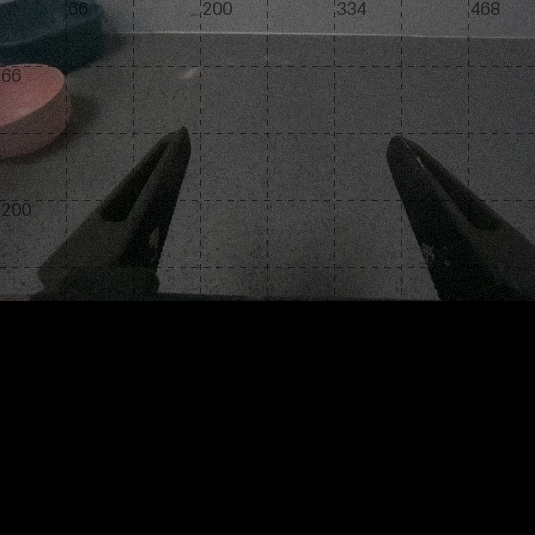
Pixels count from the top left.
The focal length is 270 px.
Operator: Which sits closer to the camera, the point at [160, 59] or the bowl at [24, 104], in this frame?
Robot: the bowl at [24, 104]
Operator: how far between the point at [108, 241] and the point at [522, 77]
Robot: 65.6 centimeters
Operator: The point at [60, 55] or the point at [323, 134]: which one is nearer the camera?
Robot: the point at [323, 134]
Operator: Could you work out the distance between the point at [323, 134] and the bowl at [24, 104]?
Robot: 42.8 centimeters
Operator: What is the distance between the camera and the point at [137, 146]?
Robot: 36.0 centimeters
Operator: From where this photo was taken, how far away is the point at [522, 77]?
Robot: 47.2 centimeters
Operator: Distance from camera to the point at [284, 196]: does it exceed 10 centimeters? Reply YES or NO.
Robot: YES
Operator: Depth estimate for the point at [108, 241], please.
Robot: 6.8 centimeters
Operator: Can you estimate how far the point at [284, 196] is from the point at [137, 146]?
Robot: 20.8 centimeters
